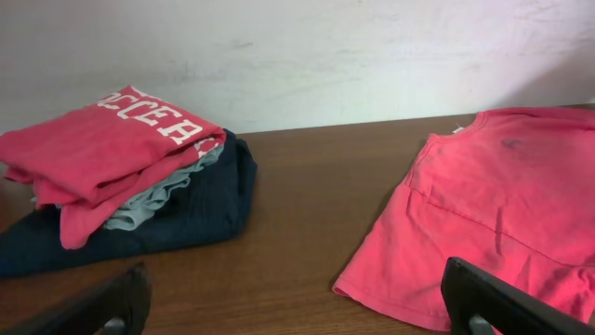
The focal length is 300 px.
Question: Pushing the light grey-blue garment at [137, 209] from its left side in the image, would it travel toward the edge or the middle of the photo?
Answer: the middle

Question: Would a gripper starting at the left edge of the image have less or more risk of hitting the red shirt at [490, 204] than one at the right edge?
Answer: less

